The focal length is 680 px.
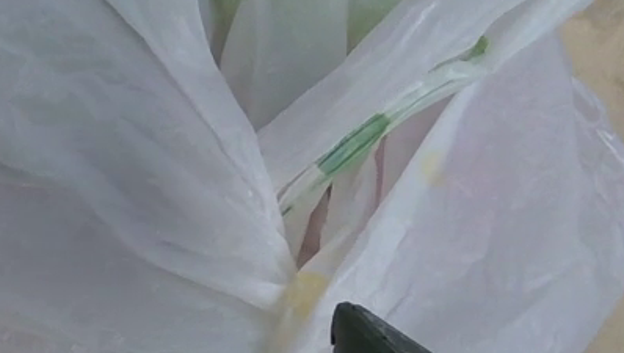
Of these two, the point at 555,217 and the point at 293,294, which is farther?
the point at 555,217

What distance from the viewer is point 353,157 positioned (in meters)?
0.171

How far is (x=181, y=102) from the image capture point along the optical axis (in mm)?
158

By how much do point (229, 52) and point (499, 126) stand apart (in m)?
0.077

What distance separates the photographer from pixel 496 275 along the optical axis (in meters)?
0.194

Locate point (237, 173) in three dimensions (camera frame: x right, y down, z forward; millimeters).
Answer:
(-18, -1, 162)

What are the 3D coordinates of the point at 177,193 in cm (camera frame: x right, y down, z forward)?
(-3.3, 0.4, 16.3)

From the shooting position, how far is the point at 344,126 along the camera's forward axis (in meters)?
0.163

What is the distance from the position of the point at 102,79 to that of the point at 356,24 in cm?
7.5

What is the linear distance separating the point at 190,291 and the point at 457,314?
0.073 m

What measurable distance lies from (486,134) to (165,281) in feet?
0.315

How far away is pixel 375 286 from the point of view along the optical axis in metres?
0.180

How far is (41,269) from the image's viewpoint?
0.565ft

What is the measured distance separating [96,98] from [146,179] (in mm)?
23

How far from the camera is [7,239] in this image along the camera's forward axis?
170 mm

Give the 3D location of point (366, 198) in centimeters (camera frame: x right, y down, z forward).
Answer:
(1.3, 0.6, 17.9)

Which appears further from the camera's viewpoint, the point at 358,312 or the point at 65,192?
the point at 65,192

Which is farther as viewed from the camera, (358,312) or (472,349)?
(472,349)

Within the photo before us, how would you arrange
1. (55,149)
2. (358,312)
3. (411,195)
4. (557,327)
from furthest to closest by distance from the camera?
(557,327) → (411,195) → (55,149) → (358,312)

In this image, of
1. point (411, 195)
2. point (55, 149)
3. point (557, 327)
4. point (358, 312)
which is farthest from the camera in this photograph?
point (557, 327)

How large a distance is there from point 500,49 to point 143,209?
90 mm

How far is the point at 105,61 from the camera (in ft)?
0.509

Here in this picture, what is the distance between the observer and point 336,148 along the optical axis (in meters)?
0.167
